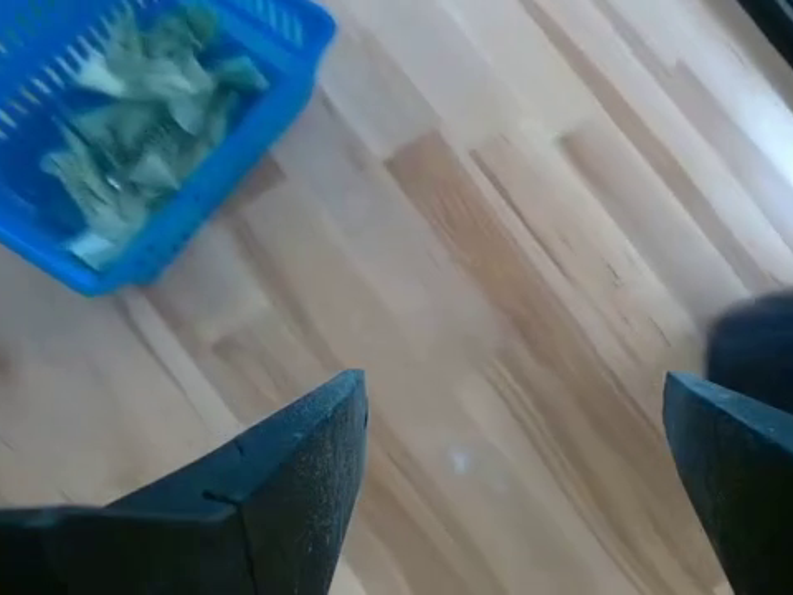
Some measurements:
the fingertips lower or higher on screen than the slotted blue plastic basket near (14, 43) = lower
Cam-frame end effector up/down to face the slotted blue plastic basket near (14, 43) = up
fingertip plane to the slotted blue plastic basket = 150mm
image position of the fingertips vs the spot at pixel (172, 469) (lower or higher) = higher
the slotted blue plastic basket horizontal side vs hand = left
